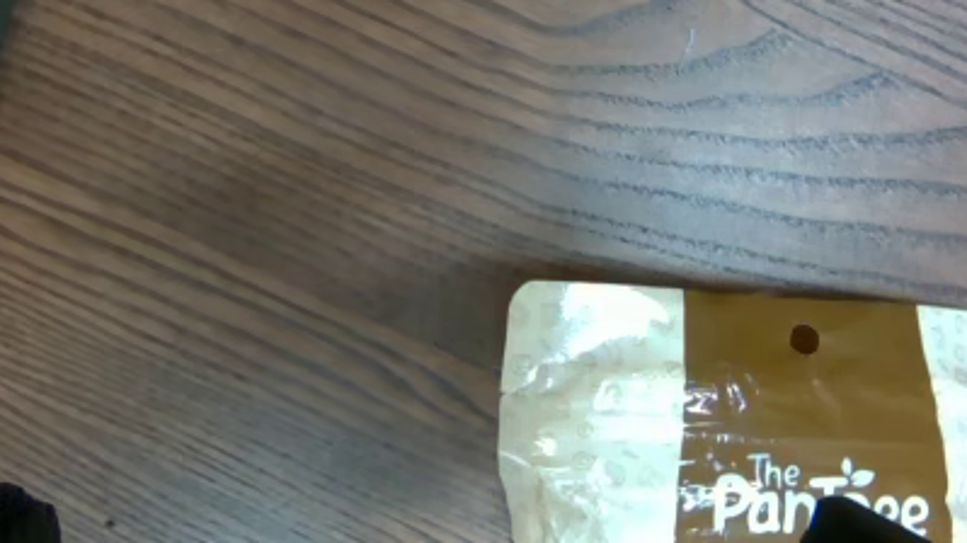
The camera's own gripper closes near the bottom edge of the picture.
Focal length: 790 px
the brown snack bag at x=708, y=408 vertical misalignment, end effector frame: down: 4.4 cm
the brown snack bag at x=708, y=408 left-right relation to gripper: right
